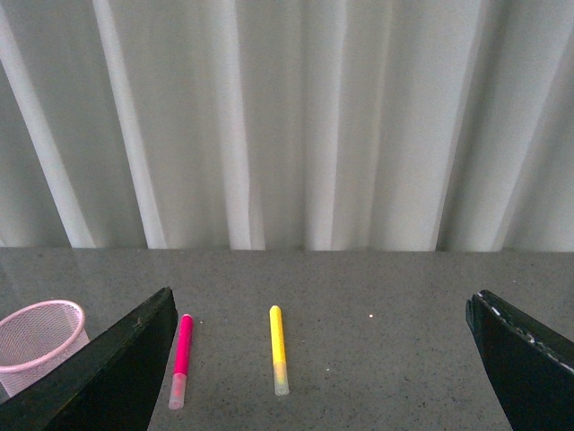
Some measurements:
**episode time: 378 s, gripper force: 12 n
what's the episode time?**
378 s

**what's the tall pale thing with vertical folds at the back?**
a curtain

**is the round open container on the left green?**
no, the container on the left is pink.

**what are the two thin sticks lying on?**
a dark grey tabletop

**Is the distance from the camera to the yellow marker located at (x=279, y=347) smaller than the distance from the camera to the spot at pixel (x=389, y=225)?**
yes

